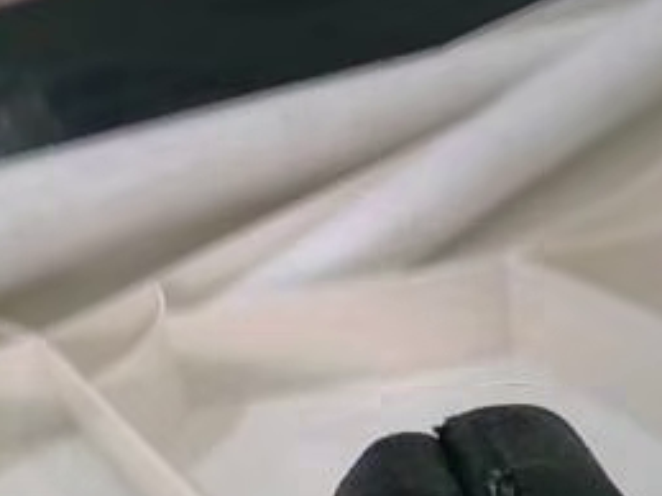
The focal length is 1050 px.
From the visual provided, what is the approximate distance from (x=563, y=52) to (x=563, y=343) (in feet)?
0.449

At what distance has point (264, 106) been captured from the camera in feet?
1.162

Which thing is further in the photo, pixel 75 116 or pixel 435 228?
pixel 75 116

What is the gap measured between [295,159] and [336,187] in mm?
20

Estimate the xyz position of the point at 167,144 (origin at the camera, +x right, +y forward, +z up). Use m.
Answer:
(-0.050, 0.333, 0.031)

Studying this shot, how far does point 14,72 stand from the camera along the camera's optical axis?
1.744ft

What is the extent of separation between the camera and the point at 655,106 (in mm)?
370

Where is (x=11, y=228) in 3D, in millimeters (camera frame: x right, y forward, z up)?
(-89, 300, 5)

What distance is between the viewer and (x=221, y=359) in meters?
0.287

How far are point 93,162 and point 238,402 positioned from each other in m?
0.090

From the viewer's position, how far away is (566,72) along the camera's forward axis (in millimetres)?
357

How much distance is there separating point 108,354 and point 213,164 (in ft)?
0.241

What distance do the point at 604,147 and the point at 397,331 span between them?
0.385ft

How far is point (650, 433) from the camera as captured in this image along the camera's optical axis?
0.810 ft

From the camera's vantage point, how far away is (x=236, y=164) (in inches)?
13.23

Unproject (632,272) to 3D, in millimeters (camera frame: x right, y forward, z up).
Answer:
(85, 291, -7)

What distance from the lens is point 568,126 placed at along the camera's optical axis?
0.346m

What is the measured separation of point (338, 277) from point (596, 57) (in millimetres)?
129

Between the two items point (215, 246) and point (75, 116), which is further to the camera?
point (75, 116)

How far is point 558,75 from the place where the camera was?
0.356m
